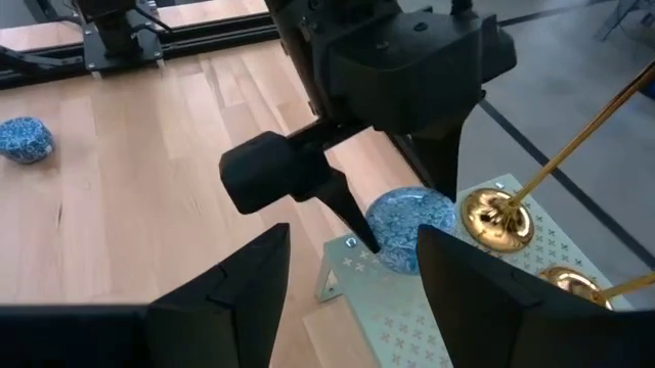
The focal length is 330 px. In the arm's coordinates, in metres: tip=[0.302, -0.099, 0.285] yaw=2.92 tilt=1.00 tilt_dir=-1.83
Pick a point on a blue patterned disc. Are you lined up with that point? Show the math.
Blue patterned disc: pixel (410, 205)
Where the gripper would land if lowered straight down: below the image
Offset right in the image ~ 0.053 m
Offset up in the image ~ 0.071 m
Image right, in the arm's axes = (cos(yaw), sin(yaw)) = (cos(2.92), sin(2.92)) = (-0.976, 0.220)
Image up, in the arm's axes = (-sin(yaw), cos(yaw)) = (-0.220, -0.976)
Move = offset right * image right + offset up * image up = 0.053 * (-0.976, 0.220) + 0.071 * (-0.220, -0.976) = (-0.067, -0.058) m
New position = tip + move = (0.302, -0.099) + (-0.067, -0.058) = (0.235, -0.157) m
Distance to move = sqrt((-0.067)**2 + (-0.058)**2) = 0.089 m
Lined up (within 0.02 m)? 0.089 >= 0.02, so no
